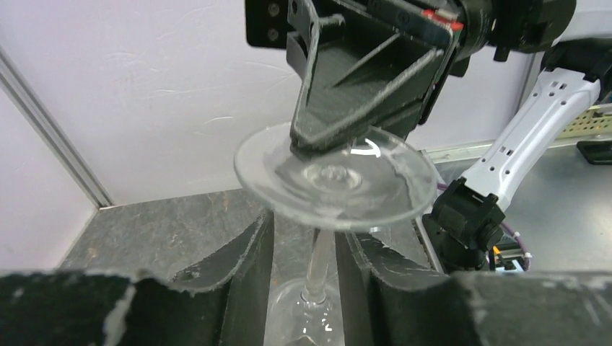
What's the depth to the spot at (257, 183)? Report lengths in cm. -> Maybe 9.2 cm.
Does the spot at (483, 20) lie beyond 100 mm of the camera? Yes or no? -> yes
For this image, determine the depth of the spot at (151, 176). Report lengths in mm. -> 753 mm.
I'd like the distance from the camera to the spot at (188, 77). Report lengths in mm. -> Looks like 613 mm.
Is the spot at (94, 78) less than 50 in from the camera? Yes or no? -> yes
